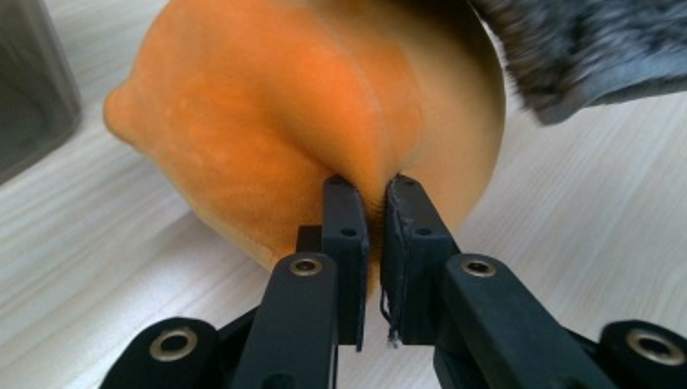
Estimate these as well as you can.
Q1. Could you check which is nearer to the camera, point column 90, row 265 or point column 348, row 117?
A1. Point column 348, row 117

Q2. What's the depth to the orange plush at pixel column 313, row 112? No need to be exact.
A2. 3 inches

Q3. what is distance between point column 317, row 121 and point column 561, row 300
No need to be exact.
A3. 6 inches

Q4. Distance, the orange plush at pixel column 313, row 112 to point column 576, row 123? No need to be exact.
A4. 9 inches

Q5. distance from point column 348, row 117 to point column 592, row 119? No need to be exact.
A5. 10 inches

